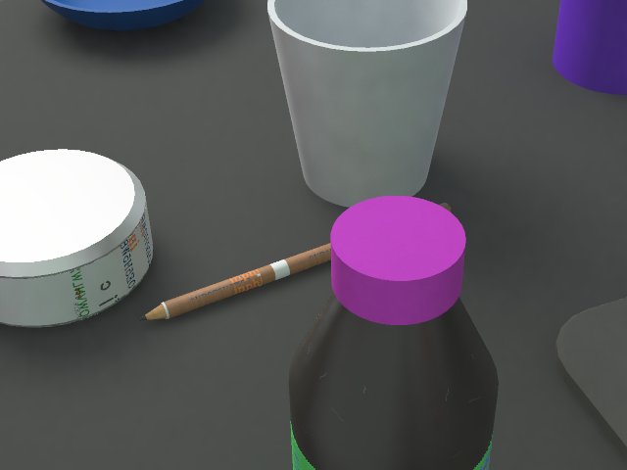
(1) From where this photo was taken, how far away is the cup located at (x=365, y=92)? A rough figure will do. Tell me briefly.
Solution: 0.43m.
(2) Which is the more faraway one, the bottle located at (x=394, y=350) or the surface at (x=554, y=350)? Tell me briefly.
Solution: Probably the surface at (x=554, y=350).
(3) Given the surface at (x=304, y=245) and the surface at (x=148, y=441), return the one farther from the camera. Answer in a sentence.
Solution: That's the surface at (x=304, y=245).
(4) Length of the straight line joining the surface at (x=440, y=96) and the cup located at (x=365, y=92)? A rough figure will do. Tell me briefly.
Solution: About 0.04m apart.
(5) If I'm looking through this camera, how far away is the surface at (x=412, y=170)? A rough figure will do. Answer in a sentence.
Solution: I'd say 0.47m.
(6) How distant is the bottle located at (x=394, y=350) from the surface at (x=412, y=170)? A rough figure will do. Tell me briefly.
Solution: Just about 0.25m.
